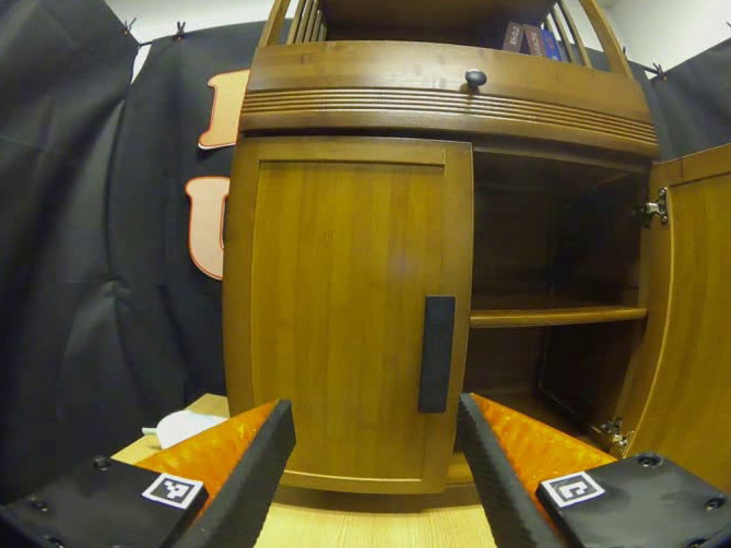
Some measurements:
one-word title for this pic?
Cabinet
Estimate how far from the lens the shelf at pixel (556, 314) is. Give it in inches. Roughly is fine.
15
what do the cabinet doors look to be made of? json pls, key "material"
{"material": "wood"}
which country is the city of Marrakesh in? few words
Morocco, in North Africa
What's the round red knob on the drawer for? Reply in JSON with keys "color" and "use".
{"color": "black, not red", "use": "pulling the drawer open"}
